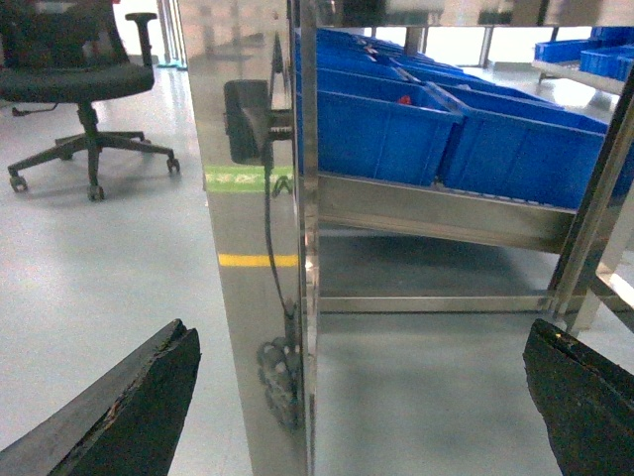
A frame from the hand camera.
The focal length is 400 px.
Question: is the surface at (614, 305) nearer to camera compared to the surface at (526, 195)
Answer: yes

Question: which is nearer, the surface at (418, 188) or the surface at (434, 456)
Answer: the surface at (434, 456)

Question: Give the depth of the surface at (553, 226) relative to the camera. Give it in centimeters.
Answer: 86.3 centimeters

